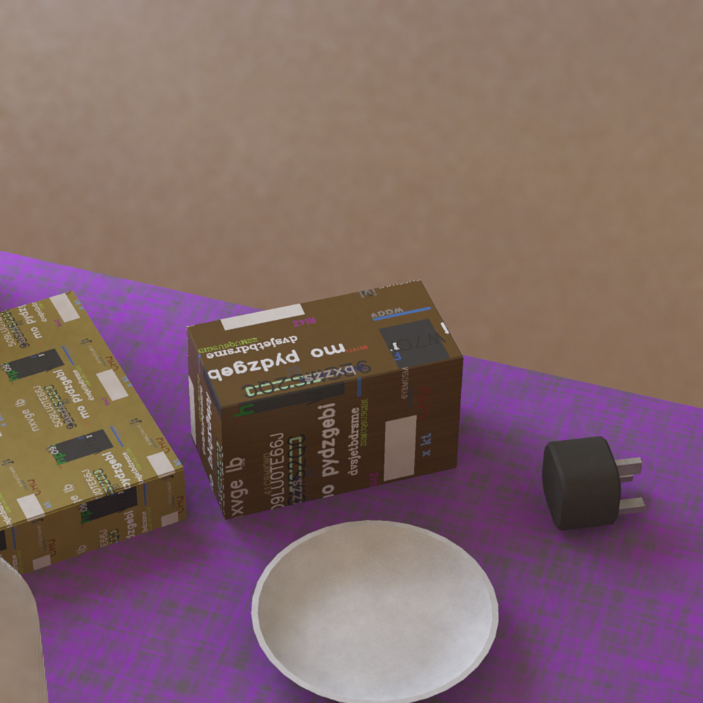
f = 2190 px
is the box thinner than 20 centimetres across

Yes

how long is the box

15 centimetres

Depth of the box from the viewer?

108 centimetres

What's the distance from my viewpoint to the bowl?

106 centimetres

